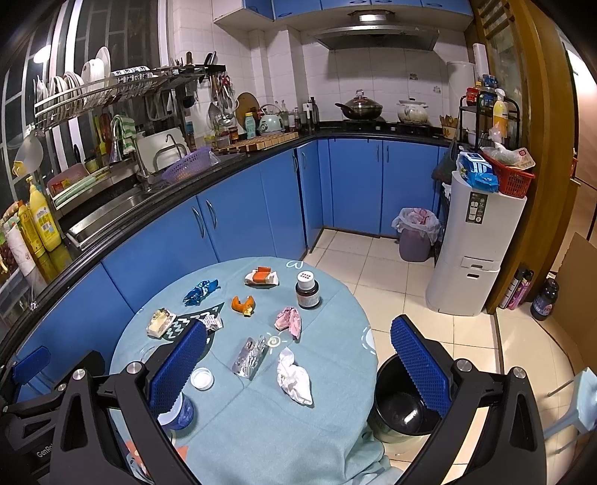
1. Please estimate how far the point at x=135, y=307 lies from the point at x=418, y=279. Report lengths in feet.
4.7
2. In terms of distance from the camera, by what margin does the point at x=135, y=307 exceed the point at x=150, y=352 (feet)?
0.5
3. Any idea how far the point at x=387, y=206 is from the point at x=150, y=352 (feet)?
5.2
4. i need the depth for the point at x=331, y=135
Report lengths in feet.
4.6
